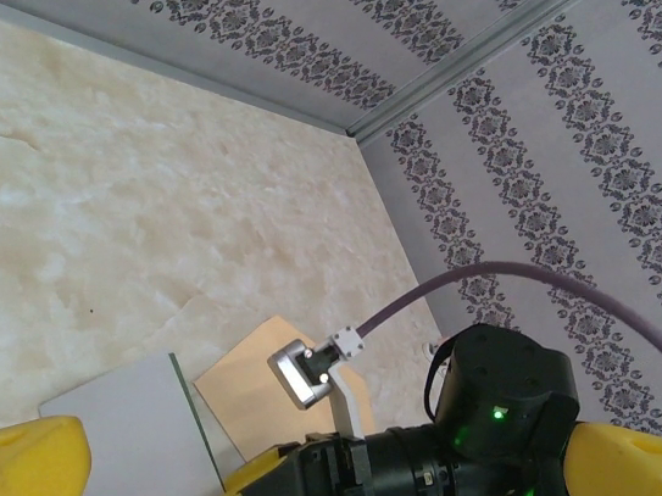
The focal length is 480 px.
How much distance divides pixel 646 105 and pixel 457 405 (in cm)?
64.6

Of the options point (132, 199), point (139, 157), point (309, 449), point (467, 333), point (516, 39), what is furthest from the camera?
point (516, 39)

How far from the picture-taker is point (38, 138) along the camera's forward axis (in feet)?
1.205

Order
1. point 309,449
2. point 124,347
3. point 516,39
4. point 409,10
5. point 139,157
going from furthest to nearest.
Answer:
point 516,39 → point 409,10 → point 139,157 → point 124,347 → point 309,449

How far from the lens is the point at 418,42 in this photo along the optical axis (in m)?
0.753

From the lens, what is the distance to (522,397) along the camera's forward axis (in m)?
0.245

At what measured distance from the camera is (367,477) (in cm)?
25.6

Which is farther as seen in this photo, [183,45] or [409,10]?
[409,10]

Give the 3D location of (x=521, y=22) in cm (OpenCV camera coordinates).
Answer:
(30.1, -35.6, 77.3)

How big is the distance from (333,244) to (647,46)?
53.1 centimetres

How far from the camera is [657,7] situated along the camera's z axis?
2.260 ft

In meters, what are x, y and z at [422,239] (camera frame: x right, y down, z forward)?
(0.167, -0.015, 0.882)

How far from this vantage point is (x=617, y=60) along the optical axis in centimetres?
71.5

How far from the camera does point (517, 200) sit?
0.794 metres

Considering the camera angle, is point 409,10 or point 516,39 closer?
point 409,10

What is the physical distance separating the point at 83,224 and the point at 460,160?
25.52 inches

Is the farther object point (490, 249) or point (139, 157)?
point (490, 249)

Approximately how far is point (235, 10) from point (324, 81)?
224mm

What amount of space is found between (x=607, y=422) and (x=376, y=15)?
2.254 ft

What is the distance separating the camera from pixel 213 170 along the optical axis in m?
0.520

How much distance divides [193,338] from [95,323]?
8.4 cm

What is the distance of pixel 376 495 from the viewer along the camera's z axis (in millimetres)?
273

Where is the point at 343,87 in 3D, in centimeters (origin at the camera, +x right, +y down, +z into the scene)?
(1.9, -25.9, 78.6)
